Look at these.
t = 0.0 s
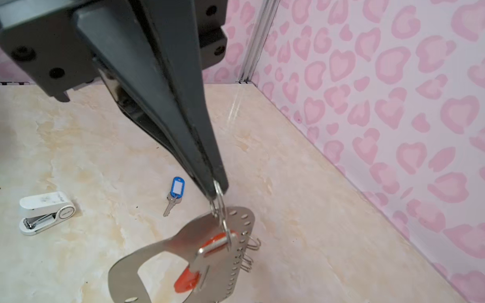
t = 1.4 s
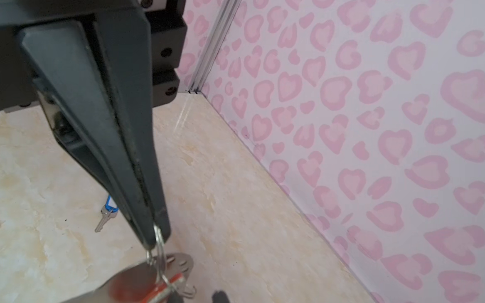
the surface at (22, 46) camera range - 8.0 cm
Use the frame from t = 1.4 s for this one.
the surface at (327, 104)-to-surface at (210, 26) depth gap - 16.8 cm
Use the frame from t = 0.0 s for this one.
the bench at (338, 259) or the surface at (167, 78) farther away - the bench at (338, 259)
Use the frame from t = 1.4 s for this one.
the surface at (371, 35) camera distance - 63.0 cm
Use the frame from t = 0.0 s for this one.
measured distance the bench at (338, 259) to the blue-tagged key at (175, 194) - 31.4 cm
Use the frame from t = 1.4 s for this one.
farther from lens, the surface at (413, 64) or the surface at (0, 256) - the surface at (413, 64)
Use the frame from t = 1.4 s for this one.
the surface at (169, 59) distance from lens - 14.7 cm
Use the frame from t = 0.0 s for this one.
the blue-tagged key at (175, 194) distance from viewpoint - 45.7 cm
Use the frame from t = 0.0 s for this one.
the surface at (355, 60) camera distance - 68.0 cm
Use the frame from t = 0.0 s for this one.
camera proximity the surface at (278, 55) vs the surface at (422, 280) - the surface at (422, 280)
